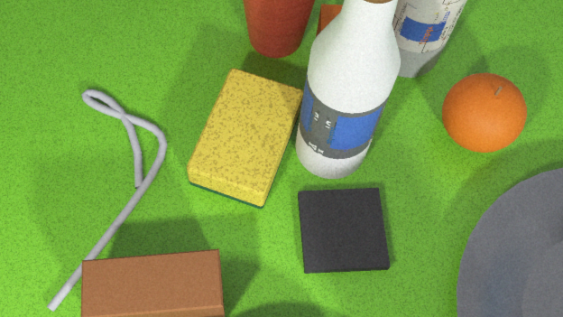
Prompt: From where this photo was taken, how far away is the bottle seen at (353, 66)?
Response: Close to 412 millimetres.

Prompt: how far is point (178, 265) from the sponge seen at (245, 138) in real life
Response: My estimate is 122 millimetres.

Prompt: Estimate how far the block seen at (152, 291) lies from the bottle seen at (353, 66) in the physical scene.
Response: About 203 millimetres apart.

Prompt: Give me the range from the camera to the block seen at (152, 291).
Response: Looks like 451 millimetres.

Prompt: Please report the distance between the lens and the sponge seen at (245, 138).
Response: About 528 millimetres from the camera.

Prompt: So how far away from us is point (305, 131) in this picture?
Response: 509 millimetres from the camera.

